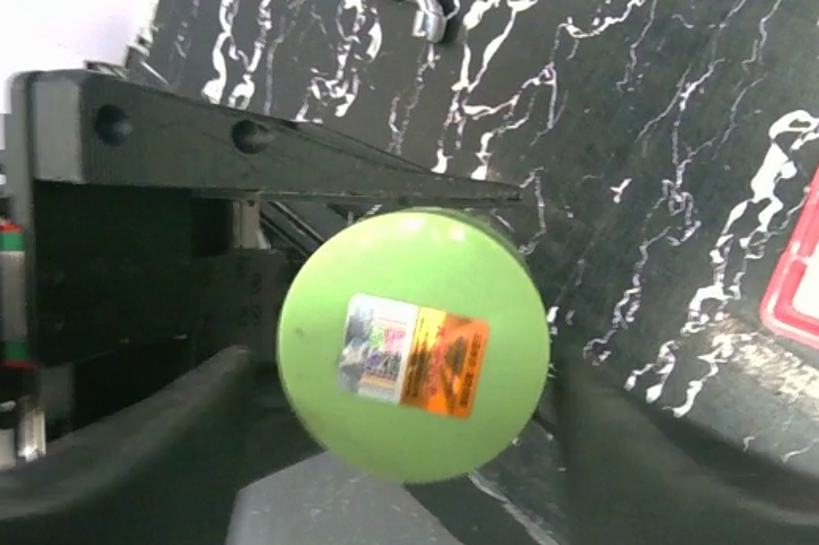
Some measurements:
1. Ignore everything else; how wide is the green cap? Tell me briefly.
Around 2.0 inches, I'd say.
